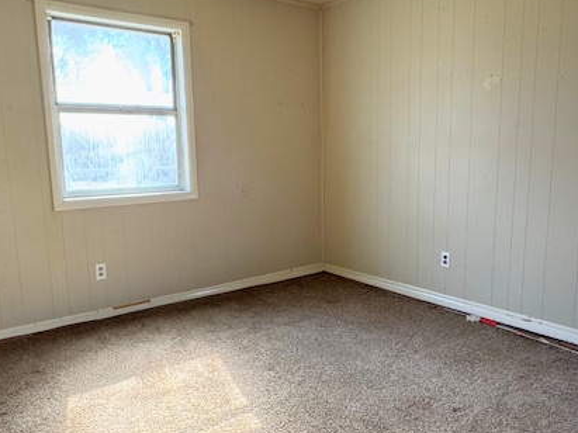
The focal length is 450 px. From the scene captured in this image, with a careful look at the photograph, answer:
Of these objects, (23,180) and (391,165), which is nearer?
(23,180)

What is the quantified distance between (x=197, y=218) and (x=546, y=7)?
282 centimetres

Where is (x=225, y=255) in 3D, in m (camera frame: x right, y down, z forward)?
(-0.56, 0.34, 3.95)

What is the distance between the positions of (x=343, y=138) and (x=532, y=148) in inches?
66.3

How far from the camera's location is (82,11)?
3.03m

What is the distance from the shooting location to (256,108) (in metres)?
3.97

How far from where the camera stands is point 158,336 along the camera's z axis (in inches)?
119

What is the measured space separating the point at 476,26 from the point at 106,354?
325 centimetres

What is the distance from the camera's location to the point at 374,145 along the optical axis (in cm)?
392

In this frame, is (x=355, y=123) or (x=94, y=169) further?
(x=355, y=123)

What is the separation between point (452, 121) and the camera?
10.9 feet

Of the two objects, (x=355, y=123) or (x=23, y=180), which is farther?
(x=355, y=123)

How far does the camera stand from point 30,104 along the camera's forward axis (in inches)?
115

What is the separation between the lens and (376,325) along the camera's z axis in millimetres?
3171

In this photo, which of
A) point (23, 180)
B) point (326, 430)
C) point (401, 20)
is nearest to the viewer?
point (326, 430)

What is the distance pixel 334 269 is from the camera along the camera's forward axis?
4.52m

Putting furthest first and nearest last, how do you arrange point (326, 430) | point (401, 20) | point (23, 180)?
point (401, 20), point (23, 180), point (326, 430)

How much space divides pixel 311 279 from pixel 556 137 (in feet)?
7.75

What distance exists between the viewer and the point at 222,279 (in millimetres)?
3958

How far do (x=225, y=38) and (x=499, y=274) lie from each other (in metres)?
2.79

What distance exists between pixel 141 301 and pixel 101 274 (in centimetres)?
38

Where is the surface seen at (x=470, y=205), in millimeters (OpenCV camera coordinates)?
(1306, -77, 3293)

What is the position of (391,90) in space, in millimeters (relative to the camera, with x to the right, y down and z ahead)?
(836, -1031, 3712)
